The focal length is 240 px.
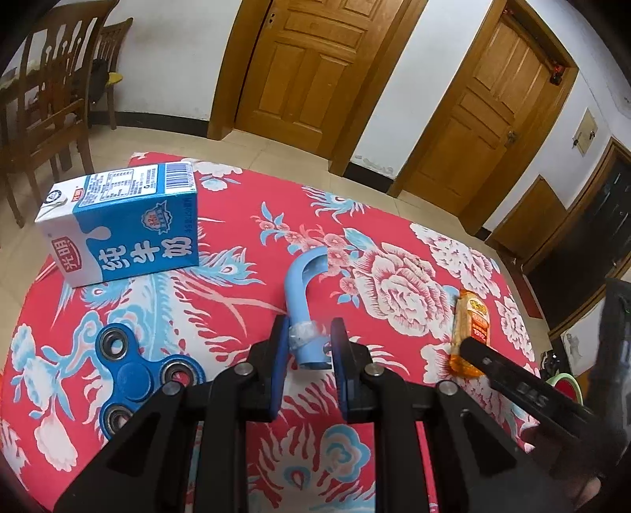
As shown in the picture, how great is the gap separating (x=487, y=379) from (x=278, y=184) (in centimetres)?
30.6

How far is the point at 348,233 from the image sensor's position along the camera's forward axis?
0.799ft

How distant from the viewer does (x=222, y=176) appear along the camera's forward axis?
0.239m

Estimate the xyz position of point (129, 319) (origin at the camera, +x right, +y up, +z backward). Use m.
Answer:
(-0.114, -0.036, -0.117)

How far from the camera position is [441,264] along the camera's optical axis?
27.0 centimetres

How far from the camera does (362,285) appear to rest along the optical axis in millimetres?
201

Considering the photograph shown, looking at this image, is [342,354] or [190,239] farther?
[190,239]

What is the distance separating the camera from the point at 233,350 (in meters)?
0.132

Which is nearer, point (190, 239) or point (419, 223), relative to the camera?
point (190, 239)

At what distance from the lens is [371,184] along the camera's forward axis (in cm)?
162.5

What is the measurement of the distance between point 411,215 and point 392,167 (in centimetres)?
36.3

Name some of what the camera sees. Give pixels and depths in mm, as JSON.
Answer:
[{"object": "blue fidget spinner", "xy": [129, 378], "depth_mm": 89}, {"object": "packet", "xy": [471, 322], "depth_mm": 188}, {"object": "red flowered tablecloth", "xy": [394, 220], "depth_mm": 295}]

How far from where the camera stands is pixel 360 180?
5.281 feet

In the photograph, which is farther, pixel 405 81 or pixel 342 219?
pixel 405 81

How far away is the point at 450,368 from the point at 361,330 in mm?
94

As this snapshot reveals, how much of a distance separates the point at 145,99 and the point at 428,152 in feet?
7.103

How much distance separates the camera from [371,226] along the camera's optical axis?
0.875 feet

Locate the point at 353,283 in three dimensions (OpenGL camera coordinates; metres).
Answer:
(0.034, -0.018, -0.200)
